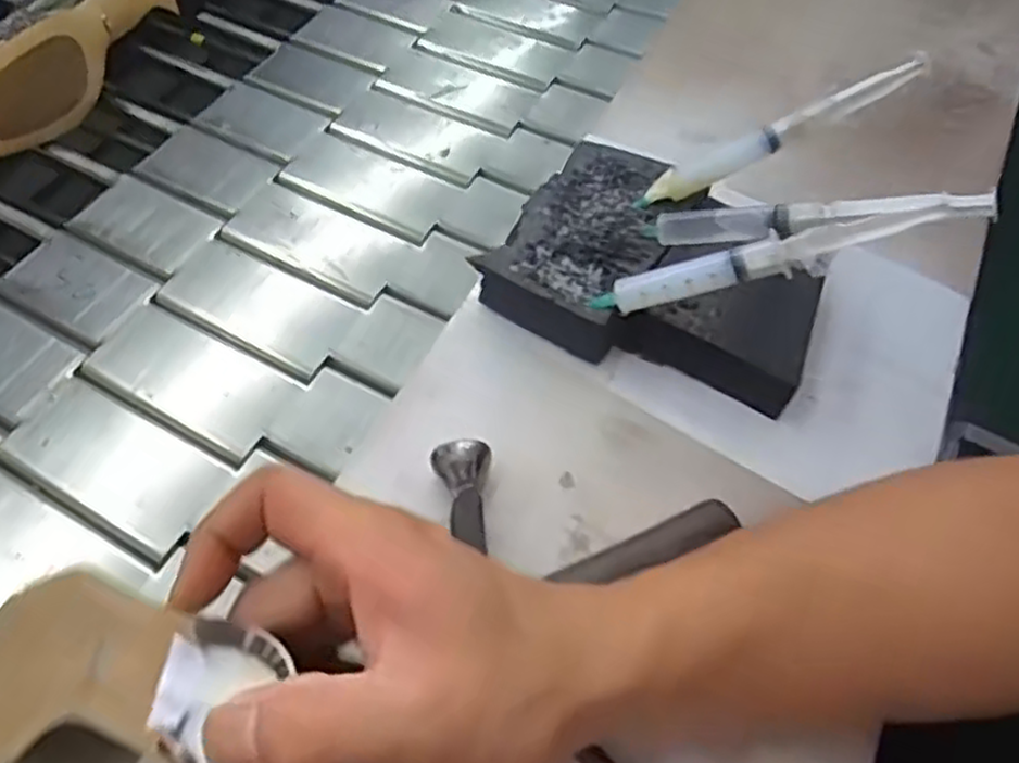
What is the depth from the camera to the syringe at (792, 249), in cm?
38.3
